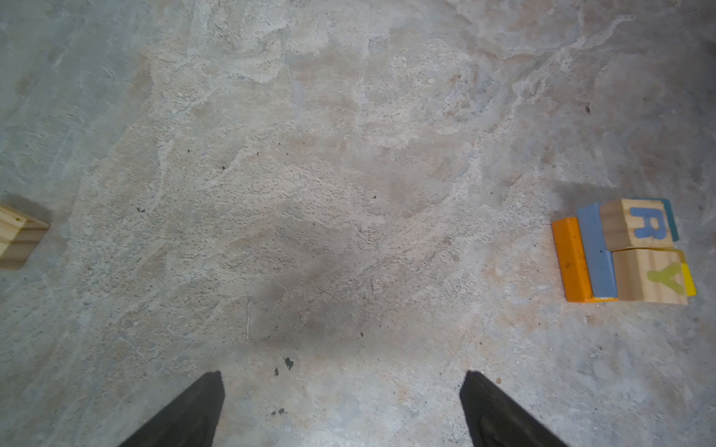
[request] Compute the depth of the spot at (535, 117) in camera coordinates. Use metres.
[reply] 0.238 metres.
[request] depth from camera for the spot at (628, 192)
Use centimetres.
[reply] 23.5 centimetres.
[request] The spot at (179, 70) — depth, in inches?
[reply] 7.6 inches.
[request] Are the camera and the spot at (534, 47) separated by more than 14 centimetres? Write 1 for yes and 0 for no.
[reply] 1
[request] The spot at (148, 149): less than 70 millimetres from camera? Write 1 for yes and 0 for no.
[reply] 0
